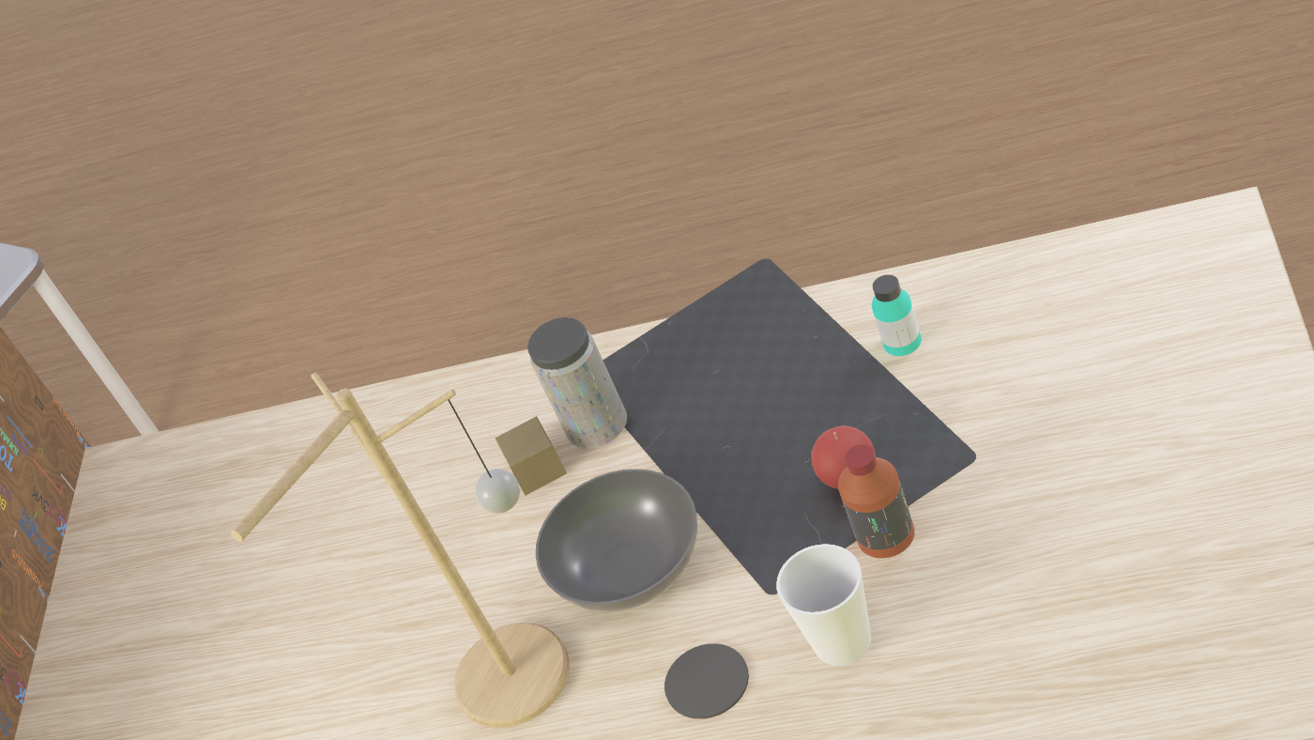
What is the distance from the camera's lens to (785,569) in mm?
1969

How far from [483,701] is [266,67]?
8.141 ft

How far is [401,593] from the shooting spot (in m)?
2.240

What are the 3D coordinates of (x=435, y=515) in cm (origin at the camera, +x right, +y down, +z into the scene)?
(-25.6, 16.8, 230.6)

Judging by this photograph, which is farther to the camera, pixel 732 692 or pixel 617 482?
pixel 617 482

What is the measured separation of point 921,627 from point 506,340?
157.4 cm

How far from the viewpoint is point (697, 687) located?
2029mm

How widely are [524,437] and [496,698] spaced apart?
12.91 inches

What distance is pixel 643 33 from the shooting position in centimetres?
394.8

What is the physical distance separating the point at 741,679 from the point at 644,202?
169.7 cm

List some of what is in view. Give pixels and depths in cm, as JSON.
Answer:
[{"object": "cube", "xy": [530, 455], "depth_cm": 225.0}, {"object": "bowl", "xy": [618, 540], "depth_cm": 219.3}]

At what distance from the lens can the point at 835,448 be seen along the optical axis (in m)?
2.114

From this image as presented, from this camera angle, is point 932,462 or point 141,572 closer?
point 932,462

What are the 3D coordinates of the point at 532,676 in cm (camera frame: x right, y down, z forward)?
(-13.1, 32.2, 208.7)

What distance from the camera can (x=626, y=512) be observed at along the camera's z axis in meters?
2.199

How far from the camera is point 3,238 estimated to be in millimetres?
4112

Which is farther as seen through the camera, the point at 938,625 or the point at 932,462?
the point at 932,462

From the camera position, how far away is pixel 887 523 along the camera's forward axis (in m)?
2.037
